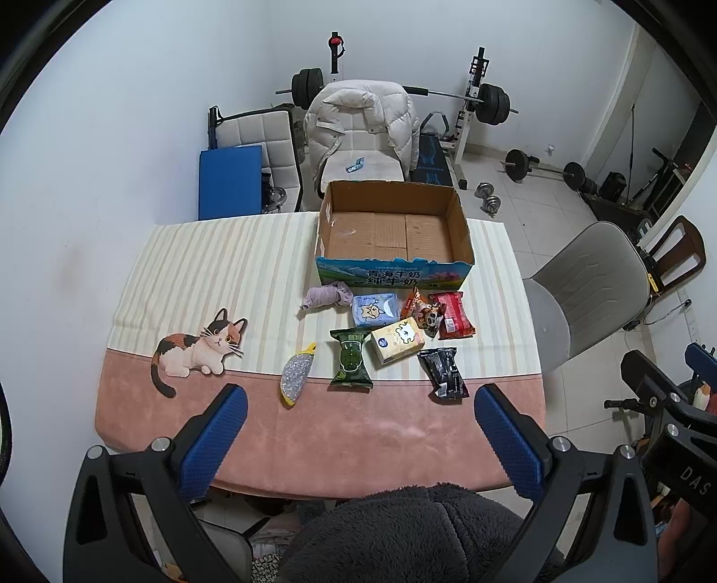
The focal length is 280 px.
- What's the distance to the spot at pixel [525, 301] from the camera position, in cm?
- About 59.2 cm from the camera.
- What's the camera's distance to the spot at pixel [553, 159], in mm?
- That's 1805 mm.
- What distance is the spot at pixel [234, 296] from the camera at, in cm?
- 59.1 cm or so.
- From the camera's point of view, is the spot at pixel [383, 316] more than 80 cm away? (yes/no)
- No
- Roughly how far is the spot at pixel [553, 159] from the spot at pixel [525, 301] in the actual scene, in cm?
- It's about 228.2 cm.
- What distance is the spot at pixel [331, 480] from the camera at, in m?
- The spot at pixel [331, 480] sits about 0.431 m away.
